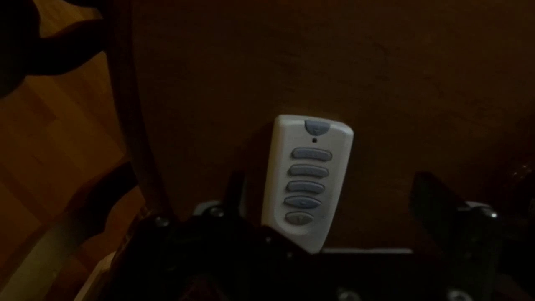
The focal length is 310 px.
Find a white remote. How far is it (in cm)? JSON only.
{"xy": [307, 184], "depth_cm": 19.8}
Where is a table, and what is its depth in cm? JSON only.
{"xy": [397, 84], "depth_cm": 19.9}
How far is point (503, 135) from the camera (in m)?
0.219
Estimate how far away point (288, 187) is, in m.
0.197
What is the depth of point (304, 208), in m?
0.205
